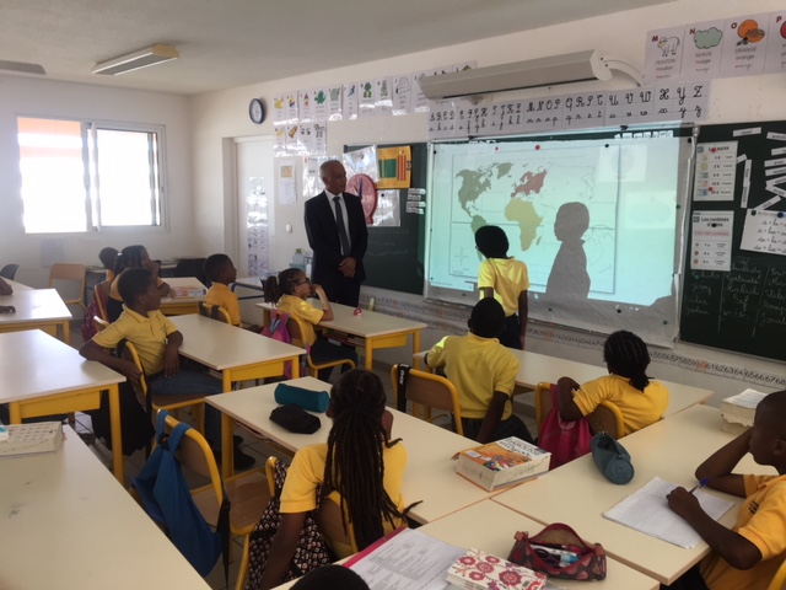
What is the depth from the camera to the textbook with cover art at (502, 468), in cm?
187.5
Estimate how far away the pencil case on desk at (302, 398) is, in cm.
241.0
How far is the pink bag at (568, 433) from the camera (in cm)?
234.6
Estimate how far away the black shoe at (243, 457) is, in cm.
351.6
